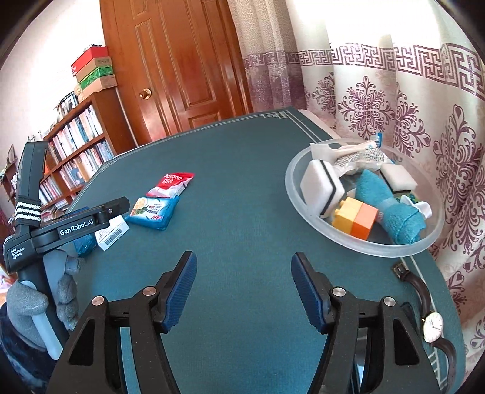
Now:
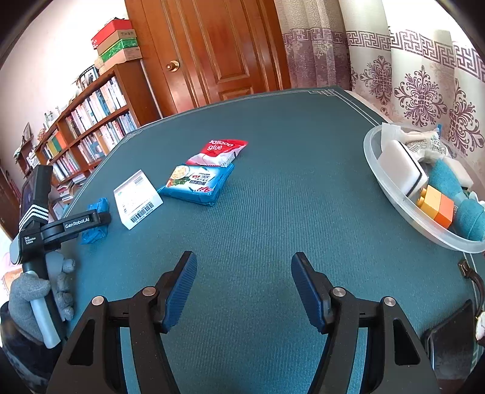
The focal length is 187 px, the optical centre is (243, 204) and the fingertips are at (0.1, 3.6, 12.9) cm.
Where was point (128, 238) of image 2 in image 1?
[104, 259]
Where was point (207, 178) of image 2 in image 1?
[159, 207]
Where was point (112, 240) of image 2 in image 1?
[92, 260]
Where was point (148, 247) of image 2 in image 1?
[118, 264]
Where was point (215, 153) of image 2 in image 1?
[167, 186]
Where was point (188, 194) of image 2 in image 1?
[145, 221]
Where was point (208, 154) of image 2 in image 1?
[162, 187]
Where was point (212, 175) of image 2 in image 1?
[162, 205]
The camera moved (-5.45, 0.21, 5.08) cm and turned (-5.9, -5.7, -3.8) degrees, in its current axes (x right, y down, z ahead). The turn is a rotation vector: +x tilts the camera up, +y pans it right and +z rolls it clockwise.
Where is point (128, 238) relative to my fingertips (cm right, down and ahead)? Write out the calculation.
In image 1: (104, 259)
Lens distortion: too large to triangulate
Depth by eye ≈ 20.6 cm
Right of the camera ≈ -14.9 cm
Down from the camera ≈ 4.4 cm
From the fingertips = (right, down, depth) - fingertips = (-14.9, 4.4, 20.6) - (0.1, 3.6, 12.9) = (-15.0, 0.8, 7.7) cm
Between the fingers? no
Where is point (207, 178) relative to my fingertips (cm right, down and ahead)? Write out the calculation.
In image 1: (159, 207)
Lens distortion: too large to triangulate
Depth by eye ≈ 21.7 cm
Right of the camera ≈ -4.2 cm
Down from the camera ≈ -3.2 cm
From the fingertips = (right, down, depth) - fingertips = (-4.2, -3.2, 21.7) - (0.1, 3.6, 12.9) = (-4.3, -6.8, 8.8) cm
Between the fingers? no
